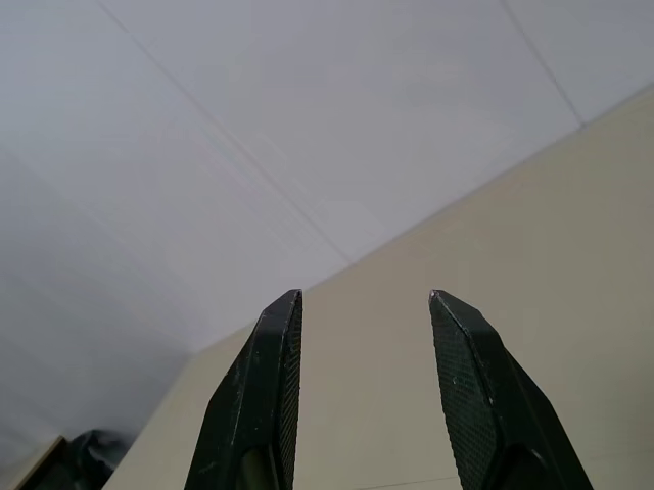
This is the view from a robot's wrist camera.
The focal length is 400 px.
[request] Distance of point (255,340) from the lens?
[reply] 3.0 inches
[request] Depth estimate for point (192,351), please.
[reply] 35.3 inches
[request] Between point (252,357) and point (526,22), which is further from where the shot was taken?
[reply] Point (526,22)
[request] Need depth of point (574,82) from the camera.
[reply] 18.1 inches
